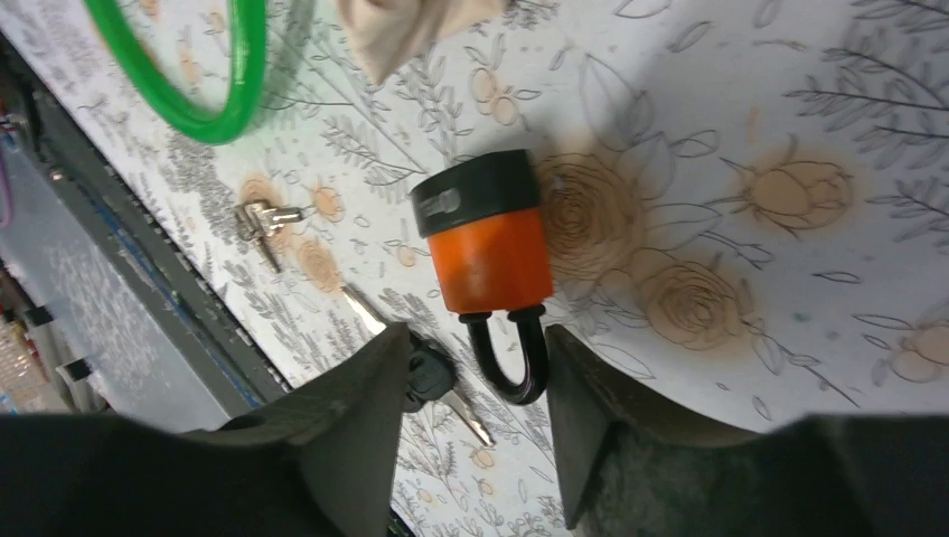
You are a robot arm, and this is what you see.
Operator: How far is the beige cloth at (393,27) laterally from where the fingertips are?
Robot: 21 millimetres to the left
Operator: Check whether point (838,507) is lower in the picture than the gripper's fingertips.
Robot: yes
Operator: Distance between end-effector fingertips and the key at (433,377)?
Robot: 64 millimetres
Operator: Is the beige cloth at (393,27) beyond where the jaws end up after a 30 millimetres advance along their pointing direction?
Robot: yes
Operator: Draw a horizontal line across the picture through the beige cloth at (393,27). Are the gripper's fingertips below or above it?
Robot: below
